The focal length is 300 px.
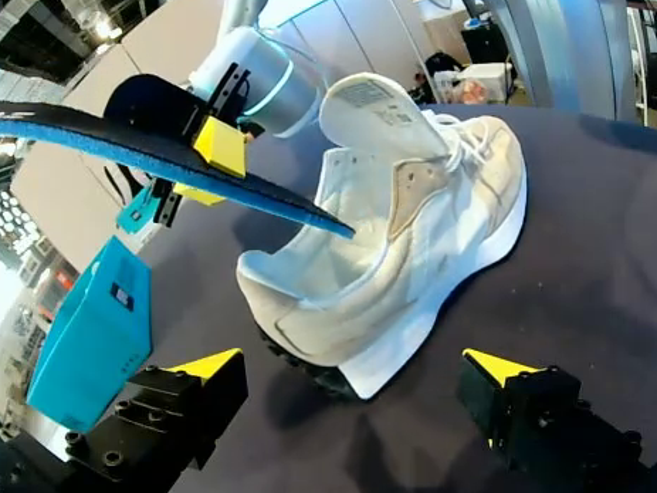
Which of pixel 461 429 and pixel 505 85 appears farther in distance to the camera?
pixel 505 85

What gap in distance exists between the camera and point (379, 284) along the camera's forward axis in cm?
15.9

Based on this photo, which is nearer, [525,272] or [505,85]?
[525,272]

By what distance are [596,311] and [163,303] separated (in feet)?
2.004

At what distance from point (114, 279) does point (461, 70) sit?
2788 mm

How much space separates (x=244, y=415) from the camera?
9.40 inches

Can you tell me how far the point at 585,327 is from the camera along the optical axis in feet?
0.452

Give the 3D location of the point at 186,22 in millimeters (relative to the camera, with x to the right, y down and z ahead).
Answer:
(-1059, -1577, 1518)

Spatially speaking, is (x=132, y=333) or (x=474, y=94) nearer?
(x=132, y=333)

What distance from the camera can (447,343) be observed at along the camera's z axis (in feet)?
0.636

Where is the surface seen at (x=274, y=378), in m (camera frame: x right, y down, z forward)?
(-0.051, 0.120, 0.254)

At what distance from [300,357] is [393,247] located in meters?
0.090

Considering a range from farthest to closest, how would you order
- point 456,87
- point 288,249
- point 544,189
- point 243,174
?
point 456,87, point 544,189, point 288,249, point 243,174

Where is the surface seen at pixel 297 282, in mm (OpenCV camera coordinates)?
(-21, 24, 198)

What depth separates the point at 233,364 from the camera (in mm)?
95

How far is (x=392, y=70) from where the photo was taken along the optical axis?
7.807 ft

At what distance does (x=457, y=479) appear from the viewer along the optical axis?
0.409 ft

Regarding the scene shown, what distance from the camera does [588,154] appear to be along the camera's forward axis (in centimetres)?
21.9

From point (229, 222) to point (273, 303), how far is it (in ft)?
1.502

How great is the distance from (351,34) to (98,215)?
255.3cm

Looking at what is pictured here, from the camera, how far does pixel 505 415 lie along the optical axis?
0.065 meters

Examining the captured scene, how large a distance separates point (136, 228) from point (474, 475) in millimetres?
1854

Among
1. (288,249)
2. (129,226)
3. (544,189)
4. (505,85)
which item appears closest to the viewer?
(288,249)
